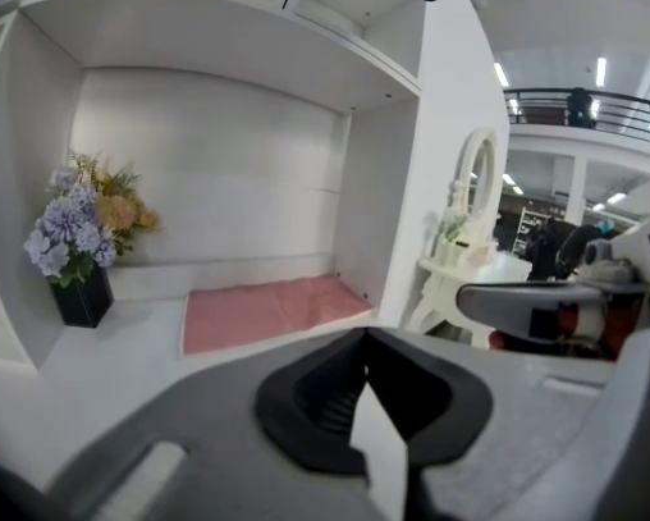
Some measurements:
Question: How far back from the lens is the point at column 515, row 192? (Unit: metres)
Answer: That's 2.995 m.

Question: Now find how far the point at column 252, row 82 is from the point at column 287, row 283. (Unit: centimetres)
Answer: My estimate is 53.0 cm.

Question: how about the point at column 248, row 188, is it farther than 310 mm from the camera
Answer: yes

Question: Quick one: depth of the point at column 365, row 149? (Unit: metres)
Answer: I'd say 0.425 m.

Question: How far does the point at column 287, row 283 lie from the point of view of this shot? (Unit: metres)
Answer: Approximately 0.565 m.

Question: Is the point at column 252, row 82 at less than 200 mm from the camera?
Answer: no

